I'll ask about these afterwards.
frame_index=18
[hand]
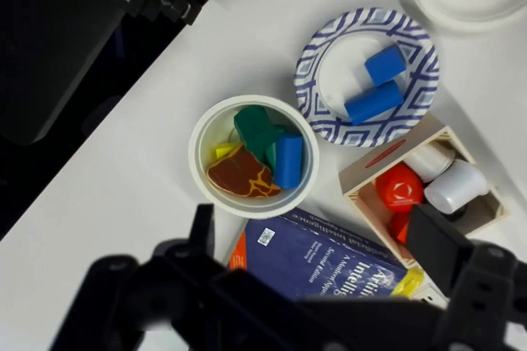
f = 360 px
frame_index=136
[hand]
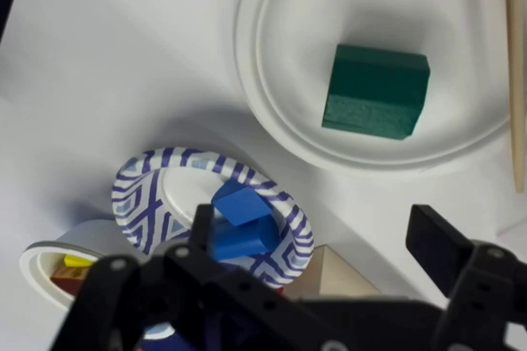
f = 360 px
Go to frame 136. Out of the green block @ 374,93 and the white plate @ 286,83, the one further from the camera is the white plate.
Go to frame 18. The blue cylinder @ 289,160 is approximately 3.4 centimeters in width.
